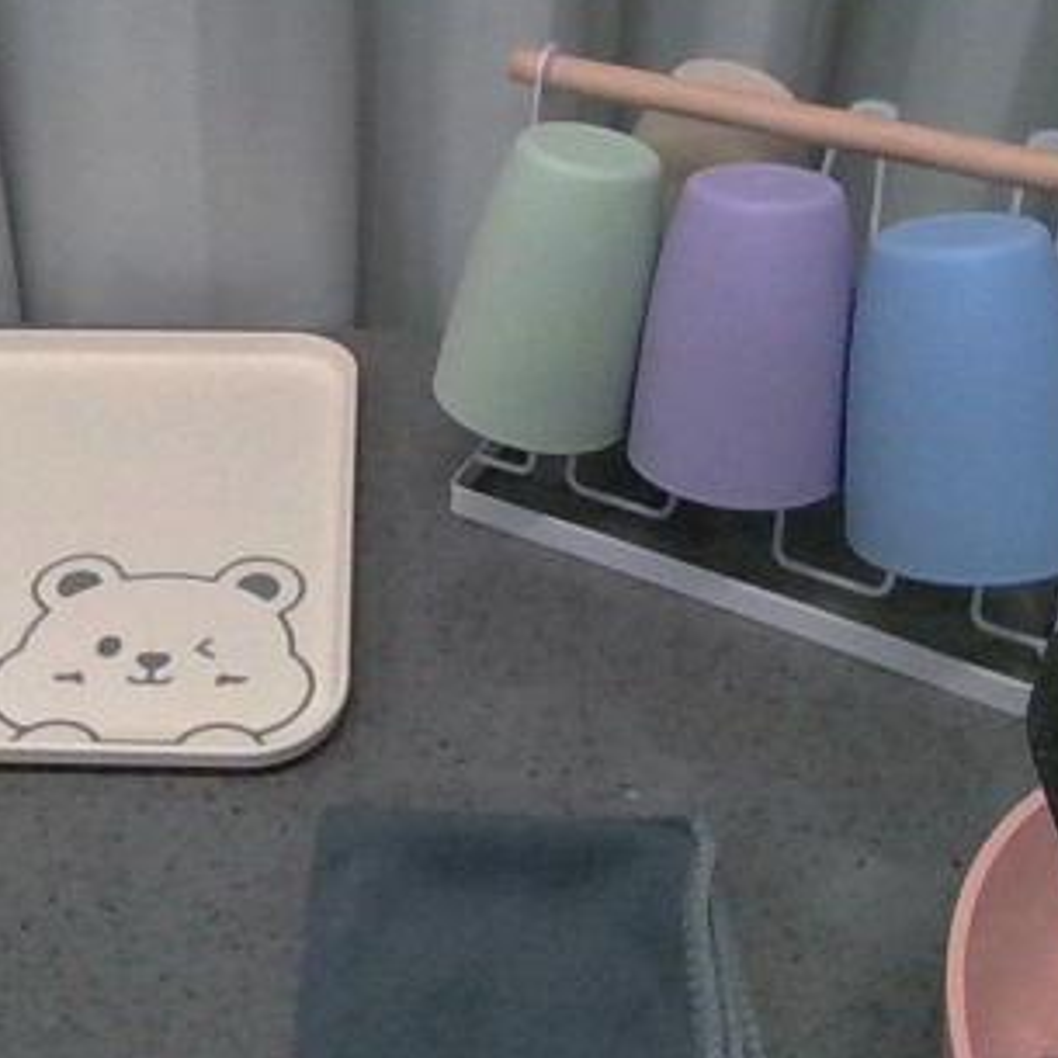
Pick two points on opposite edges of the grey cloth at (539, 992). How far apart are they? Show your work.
Physical span ≈ 11.8 cm
Endpoints: (303, 992), (740, 992)
Apparent span = 740 - 303 = 437 px
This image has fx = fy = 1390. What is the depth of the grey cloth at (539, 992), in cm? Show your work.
Distance = focal length · physical span / apparent span = 1390 · 11.8 / 437 = 37.5 cm
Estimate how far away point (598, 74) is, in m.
0.51
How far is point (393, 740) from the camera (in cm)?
46.6
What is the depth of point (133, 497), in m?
0.58
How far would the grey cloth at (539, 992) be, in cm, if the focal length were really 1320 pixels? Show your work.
Distance = focal length · physical span / apparent span = 1320 · 11.8 / 437 = 35.6 cm
